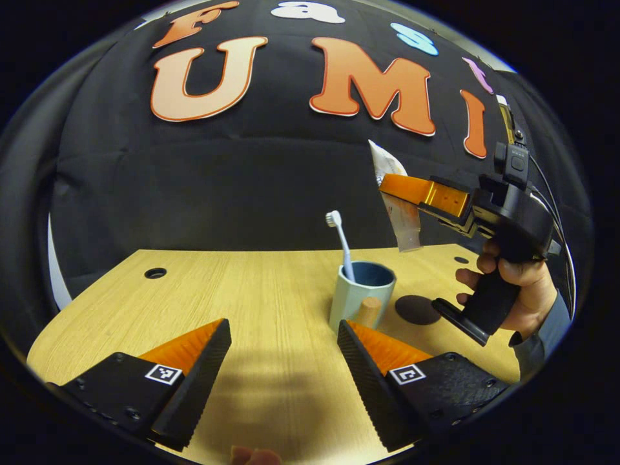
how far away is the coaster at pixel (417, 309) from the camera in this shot Roughly 33.4 centimetres.
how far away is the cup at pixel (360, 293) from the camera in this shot Roughly 23.9 centimetres.
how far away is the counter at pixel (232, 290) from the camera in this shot Roughly 36.8 centimetres.
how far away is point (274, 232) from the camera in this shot Roughly 54.6 centimetres.
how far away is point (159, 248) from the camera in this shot Roughly 49.6 centimetres.
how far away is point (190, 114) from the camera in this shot Roughly 35.6 centimetres.
